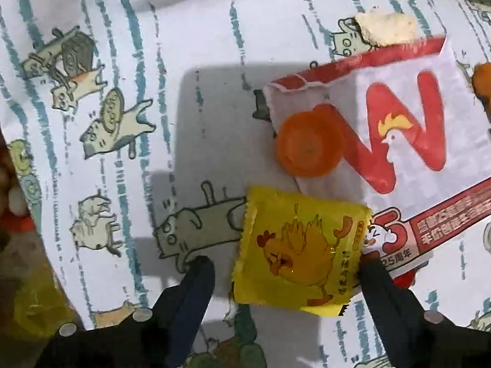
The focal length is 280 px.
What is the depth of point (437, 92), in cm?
13.9
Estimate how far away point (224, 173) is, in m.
0.132
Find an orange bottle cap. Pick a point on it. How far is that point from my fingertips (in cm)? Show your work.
Where the fingertips would meet: at (284, 260), depth ≈ 13.1 cm
Orange bottle cap: at (310, 140), depth ≈ 13.0 cm
Forward = object depth − fingertip depth = 13.0 − 13.1 = -0.1 cm
Right of the fingertips ≈ 1.2 cm
Down from the fingertips ≈ -5.8 cm
Straight-line distance = √(forward² + right² + down²) = √((-0.1)² + 1.2² + (-5.8)²) = 5.9 cm
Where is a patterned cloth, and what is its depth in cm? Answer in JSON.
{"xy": [148, 17], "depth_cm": 12.7}
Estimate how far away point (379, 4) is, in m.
0.140
